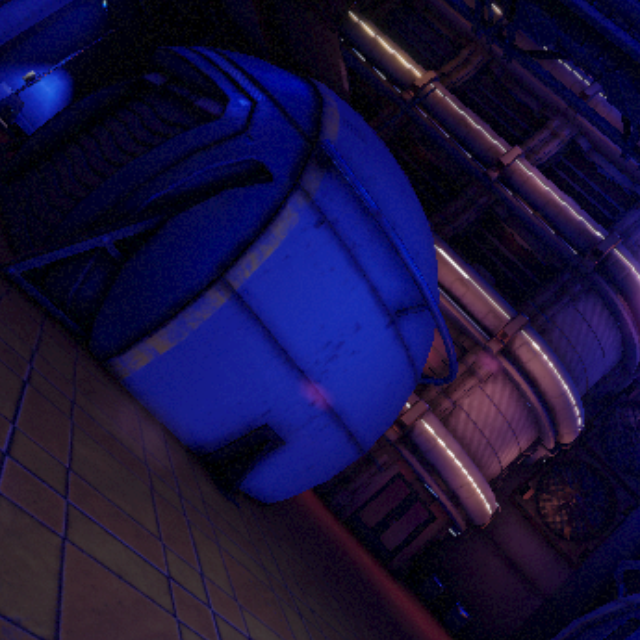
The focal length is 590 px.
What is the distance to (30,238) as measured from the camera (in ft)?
28.0

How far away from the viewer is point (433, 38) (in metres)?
26.8

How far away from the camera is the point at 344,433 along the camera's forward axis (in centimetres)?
870

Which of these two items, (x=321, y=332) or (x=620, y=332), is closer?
(x=321, y=332)

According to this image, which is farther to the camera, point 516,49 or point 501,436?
point 501,436

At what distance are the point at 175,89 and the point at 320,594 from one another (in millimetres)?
7767

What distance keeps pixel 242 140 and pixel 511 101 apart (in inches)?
807

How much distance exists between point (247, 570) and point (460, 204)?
19.5 meters

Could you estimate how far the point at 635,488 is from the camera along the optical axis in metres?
24.4

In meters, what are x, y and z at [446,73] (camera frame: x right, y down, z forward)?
(5.48, -10.21, 25.39)

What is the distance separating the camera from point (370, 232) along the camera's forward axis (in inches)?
324

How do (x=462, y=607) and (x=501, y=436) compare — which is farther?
(x=462, y=607)

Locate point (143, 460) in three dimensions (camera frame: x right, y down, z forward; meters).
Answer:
(-1.60, 1.36, 5.82)

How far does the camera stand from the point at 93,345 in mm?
7559

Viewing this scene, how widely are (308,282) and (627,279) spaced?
1677 centimetres

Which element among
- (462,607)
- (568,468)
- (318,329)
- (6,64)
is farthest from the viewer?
(6,64)

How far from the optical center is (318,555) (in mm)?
10082

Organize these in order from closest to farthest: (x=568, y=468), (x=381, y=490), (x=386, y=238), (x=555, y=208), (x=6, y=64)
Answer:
(x=386, y=238), (x=381, y=490), (x=555, y=208), (x=568, y=468), (x=6, y=64)

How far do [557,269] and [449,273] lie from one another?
168 inches

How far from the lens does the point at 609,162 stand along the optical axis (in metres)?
22.9

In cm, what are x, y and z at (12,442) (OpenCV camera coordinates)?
(-180, 76, 385)

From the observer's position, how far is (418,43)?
2676cm

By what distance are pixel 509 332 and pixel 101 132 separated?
45.8 ft
